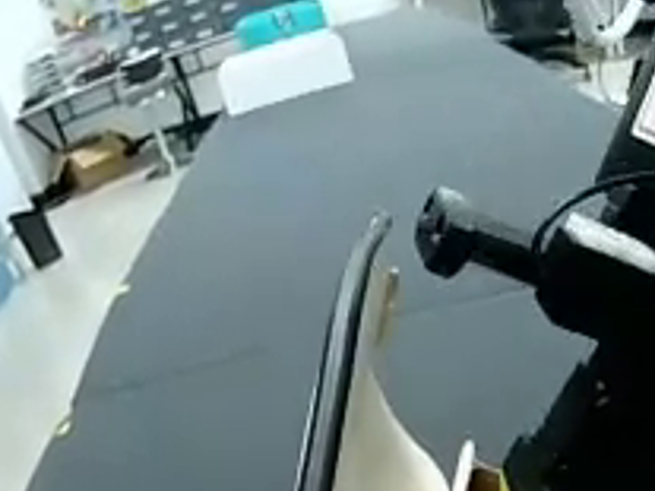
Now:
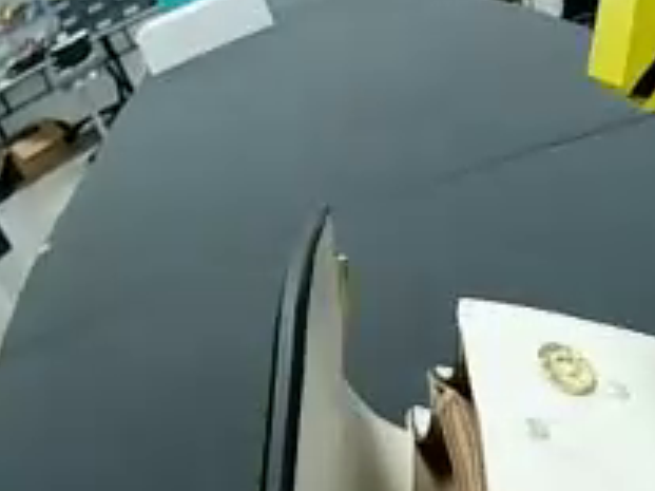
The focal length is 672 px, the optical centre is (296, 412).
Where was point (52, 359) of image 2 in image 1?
[128, 407]
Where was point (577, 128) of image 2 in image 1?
hidden
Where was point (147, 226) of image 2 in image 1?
[224, 284]
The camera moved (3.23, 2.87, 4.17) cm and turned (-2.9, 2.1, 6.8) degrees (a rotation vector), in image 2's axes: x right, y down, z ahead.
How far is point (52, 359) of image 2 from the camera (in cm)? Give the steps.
Same point in image 1: (128, 407)
Lens distortion: too large to triangulate
Depth by eye: about 52.8 cm
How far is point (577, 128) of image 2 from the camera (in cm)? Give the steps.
Same point in image 1: hidden, so can't triangulate
Depth by eye: about 48.3 cm
